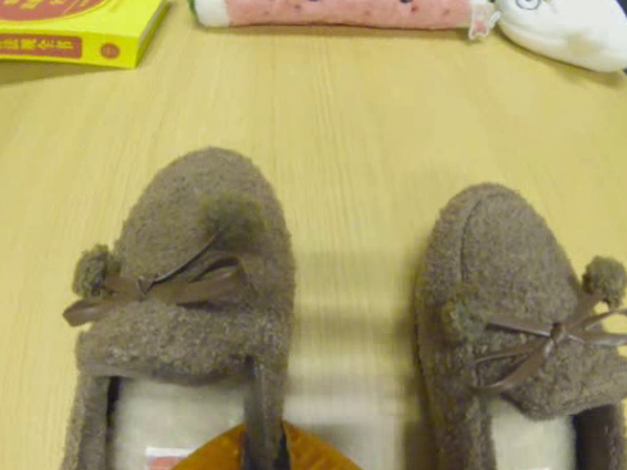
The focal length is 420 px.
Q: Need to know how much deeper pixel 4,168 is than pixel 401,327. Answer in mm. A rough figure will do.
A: roughly 38 millimeters
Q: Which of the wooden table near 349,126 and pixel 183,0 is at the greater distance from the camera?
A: pixel 183,0
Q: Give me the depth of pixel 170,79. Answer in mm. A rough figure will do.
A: roughly 299 millimeters
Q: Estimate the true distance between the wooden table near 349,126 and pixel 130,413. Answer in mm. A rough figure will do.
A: roughly 238 millimeters
